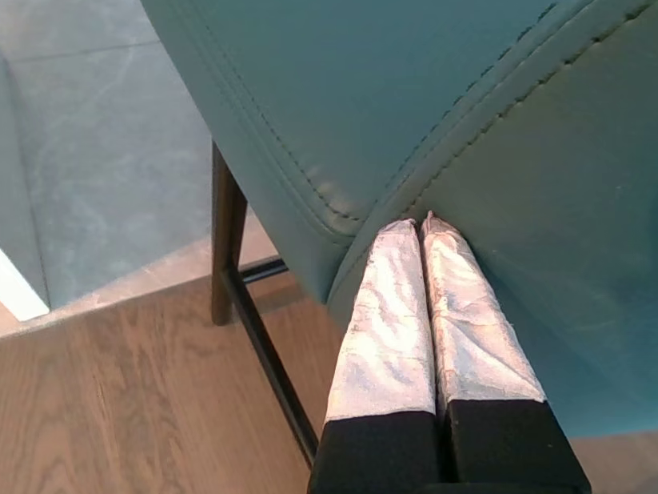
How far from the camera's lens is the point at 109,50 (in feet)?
3.93

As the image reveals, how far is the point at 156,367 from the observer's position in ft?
2.59

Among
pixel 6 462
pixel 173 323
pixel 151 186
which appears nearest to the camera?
pixel 6 462

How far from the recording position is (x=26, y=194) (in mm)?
946

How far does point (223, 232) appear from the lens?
0.60 meters

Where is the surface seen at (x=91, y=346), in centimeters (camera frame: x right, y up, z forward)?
(-35.0, -14.8, 80.1)

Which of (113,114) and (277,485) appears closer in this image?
(277,485)

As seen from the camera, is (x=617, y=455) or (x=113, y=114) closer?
(x=617, y=455)

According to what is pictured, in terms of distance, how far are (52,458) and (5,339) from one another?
0.20m

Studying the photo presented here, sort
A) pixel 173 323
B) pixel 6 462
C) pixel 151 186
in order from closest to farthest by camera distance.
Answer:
pixel 6 462
pixel 173 323
pixel 151 186

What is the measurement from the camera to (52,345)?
79.6 cm

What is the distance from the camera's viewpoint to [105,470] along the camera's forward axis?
704 mm

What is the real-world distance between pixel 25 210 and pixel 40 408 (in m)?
0.33

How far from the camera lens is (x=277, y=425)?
75.3 centimetres

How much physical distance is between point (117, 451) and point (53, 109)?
70.4 centimetres

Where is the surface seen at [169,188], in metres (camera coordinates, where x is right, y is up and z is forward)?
(-0.288, 0.106, 0.985)

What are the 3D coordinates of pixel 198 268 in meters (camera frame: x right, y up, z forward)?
(-0.214, -0.036, 0.890)

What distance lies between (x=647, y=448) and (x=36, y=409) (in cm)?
90.2

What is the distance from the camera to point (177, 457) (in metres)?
0.72

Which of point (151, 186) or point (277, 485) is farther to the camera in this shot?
point (151, 186)

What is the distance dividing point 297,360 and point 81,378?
0.31m

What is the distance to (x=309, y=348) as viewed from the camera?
0.82 meters

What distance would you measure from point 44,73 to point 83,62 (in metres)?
0.08
